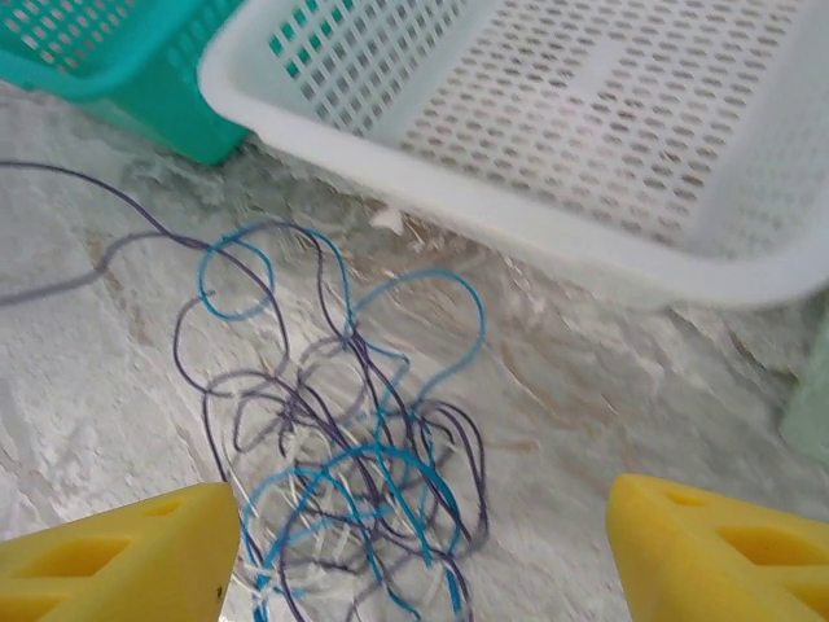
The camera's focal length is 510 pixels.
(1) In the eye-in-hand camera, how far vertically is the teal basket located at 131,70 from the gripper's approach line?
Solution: up: 2.9 inches
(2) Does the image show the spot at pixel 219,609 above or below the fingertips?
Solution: below
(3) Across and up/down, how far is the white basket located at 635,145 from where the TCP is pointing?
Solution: right: 4.7 inches, up: 1.4 inches
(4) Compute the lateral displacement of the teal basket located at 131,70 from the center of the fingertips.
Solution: left: 5.5 inches
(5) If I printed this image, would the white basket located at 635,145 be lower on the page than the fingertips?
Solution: no
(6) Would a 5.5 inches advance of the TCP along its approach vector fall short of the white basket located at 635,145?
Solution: yes
